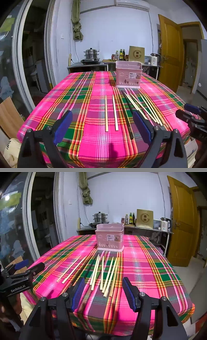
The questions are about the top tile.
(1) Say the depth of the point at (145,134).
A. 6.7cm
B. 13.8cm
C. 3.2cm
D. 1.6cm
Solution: A
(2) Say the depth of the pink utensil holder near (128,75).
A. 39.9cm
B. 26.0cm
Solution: A
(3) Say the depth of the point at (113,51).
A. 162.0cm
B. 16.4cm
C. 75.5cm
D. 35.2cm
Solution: A
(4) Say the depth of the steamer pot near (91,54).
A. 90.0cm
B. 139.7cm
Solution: B
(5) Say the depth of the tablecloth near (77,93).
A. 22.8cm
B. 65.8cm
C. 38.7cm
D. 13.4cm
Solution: C
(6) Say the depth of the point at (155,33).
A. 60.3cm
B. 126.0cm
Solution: B
